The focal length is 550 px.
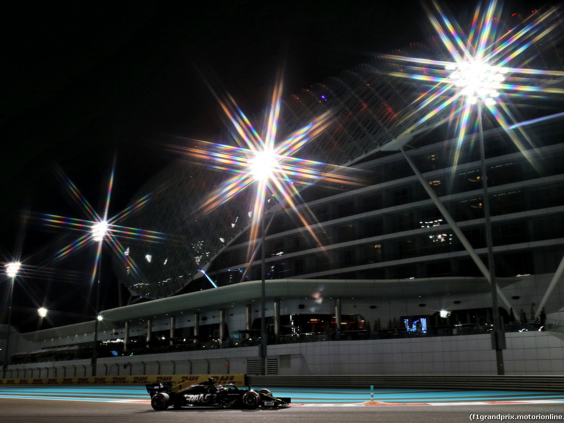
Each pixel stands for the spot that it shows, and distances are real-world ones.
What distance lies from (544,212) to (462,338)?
15.3m

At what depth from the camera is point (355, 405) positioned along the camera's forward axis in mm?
16989

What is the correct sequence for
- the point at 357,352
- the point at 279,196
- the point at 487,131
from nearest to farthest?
the point at 357,352 → the point at 487,131 → the point at 279,196

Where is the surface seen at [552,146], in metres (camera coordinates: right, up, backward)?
(21.59, 5.22, -44.47)

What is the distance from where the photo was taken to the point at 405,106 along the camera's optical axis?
157 feet

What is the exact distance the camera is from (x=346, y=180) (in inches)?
2280

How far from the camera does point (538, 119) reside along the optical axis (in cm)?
4555

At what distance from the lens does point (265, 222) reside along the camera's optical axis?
65.6 m

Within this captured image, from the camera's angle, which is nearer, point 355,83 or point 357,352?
point 357,352

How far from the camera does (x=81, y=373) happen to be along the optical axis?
60138 millimetres

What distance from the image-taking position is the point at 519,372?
31306 mm

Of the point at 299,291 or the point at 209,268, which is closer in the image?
the point at 299,291

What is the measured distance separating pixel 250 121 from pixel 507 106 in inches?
1143

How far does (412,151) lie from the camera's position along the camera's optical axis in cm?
5290

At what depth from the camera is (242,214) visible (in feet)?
202

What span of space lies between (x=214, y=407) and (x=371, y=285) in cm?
3130

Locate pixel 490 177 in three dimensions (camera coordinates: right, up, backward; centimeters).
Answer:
(1799, 291, -4796)

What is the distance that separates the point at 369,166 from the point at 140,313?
33.5 metres

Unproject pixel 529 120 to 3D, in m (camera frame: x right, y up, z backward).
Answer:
(20.49, 7.53, -46.23)

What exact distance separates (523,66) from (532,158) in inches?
317

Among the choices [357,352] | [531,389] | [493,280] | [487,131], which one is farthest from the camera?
[487,131]

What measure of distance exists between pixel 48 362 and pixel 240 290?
32399 mm
